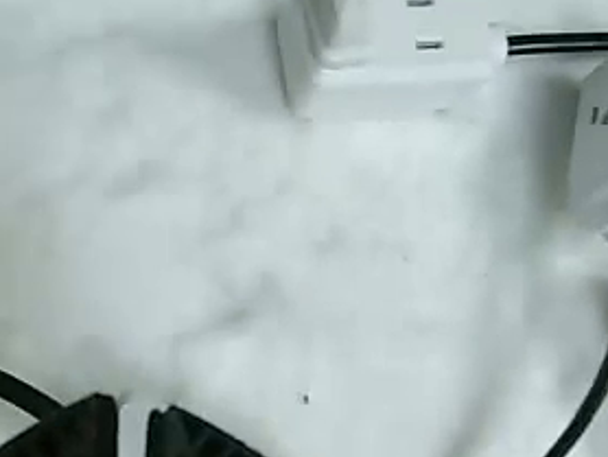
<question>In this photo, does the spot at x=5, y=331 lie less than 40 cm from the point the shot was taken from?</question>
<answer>Yes.</answer>
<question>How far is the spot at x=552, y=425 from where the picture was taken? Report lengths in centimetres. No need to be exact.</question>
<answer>24 cm.</answer>
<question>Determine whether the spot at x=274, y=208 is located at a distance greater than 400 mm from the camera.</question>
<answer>No.</answer>
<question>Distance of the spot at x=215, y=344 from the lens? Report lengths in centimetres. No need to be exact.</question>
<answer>23 cm.</answer>
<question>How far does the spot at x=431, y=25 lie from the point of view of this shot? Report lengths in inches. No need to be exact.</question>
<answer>10 in.</answer>
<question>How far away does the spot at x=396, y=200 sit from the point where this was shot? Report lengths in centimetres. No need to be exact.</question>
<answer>25 cm.</answer>
